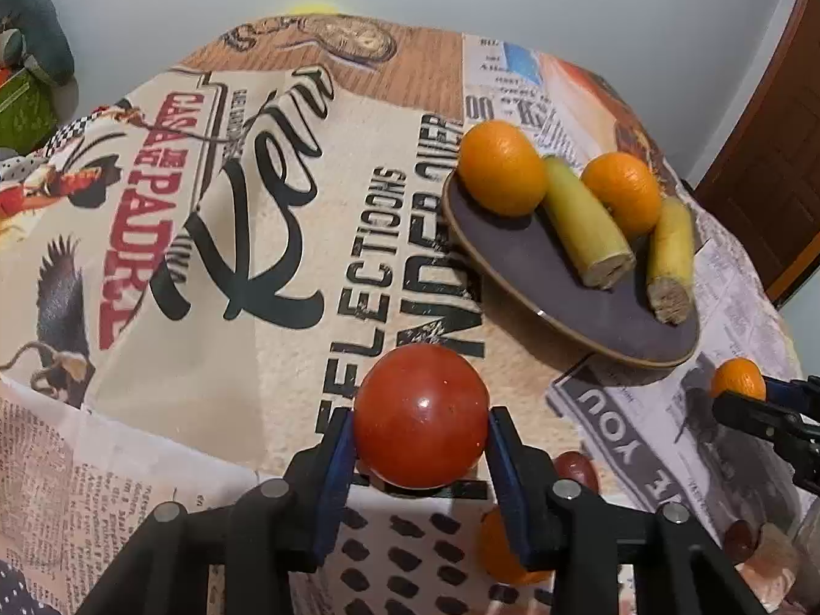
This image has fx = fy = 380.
1. If the camera focused exactly on the small orange fruit at (x=501, y=169), would the red tomato at (x=420, y=403) be blurred because it lies behind the focus or in front of the focus?
in front of the focus
2. If the photo were read like a map with north at the top, which of the red tomato at (x=420, y=403) or the small orange fruit at (x=501, y=169) would be further north?
the small orange fruit
3. A graduated filter darkens the photo progressively toward its top edge. Which of the small orange fruit at (x=501, y=169) or the red tomato at (x=420, y=403) gets darkened more?
the small orange fruit
